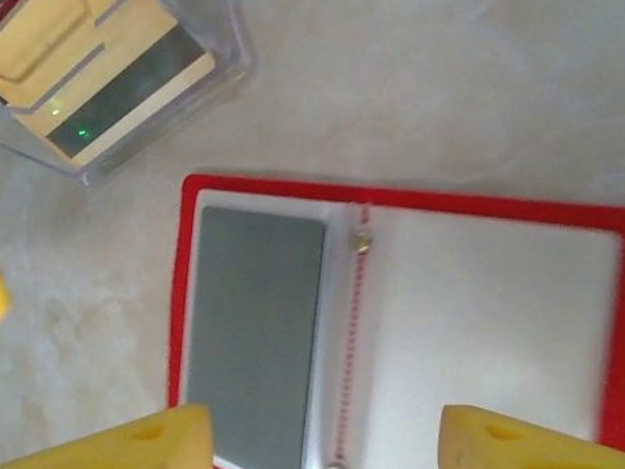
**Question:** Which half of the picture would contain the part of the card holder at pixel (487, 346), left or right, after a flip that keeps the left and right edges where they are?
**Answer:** right

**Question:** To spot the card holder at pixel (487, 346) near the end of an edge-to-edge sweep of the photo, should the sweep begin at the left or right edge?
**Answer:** left

